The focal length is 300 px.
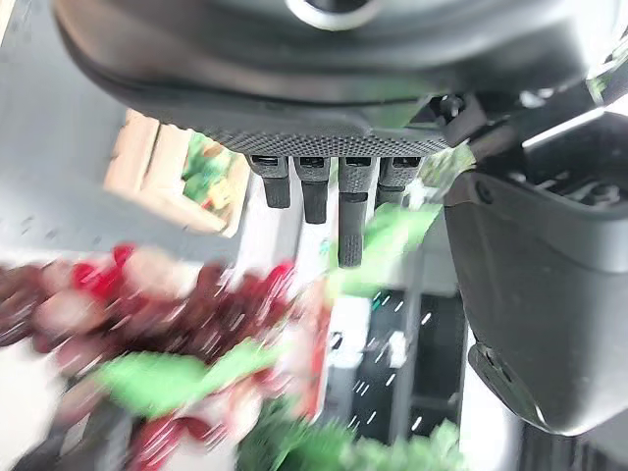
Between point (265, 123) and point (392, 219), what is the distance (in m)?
0.138

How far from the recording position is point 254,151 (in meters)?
0.089

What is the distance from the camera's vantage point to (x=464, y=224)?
74 mm

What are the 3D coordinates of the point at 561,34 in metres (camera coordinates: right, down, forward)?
(0.032, -0.029, 0.040)

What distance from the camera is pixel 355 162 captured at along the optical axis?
0.103 metres

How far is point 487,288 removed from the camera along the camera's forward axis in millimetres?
75

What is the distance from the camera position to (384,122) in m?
0.061

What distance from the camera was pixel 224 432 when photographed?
178mm

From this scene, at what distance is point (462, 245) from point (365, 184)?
0.050 metres

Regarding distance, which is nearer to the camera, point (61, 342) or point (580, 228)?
point (580, 228)

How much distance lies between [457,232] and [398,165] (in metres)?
0.042

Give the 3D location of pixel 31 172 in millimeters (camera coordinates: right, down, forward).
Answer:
(-437, -110, 428)

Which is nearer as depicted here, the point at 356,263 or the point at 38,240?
the point at 356,263

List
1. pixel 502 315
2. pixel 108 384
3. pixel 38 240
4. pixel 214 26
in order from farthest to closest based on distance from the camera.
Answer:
pixel 38 240
pixel 108 384
pixel 502 315
pixel 214 26

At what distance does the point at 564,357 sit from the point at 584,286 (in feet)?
0.064

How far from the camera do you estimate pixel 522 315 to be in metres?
0.067

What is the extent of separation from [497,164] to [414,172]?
0.179 ft

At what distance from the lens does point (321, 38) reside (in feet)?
0.137

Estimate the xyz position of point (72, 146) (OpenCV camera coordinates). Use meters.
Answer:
(-0.423, -0.165, 0.483)

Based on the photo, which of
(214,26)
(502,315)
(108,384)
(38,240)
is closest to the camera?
(214,26)

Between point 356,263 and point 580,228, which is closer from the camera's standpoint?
point 580,228

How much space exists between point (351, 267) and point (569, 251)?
119mm

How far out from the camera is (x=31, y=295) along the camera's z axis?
15.8 cm
